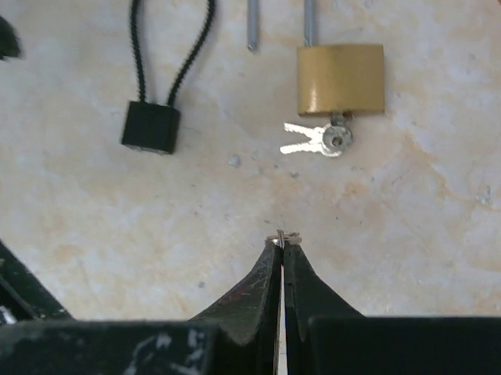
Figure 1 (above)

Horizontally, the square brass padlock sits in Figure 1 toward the right.
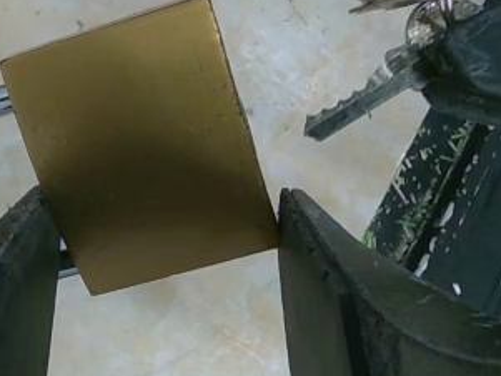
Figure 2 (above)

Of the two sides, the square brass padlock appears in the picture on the left.
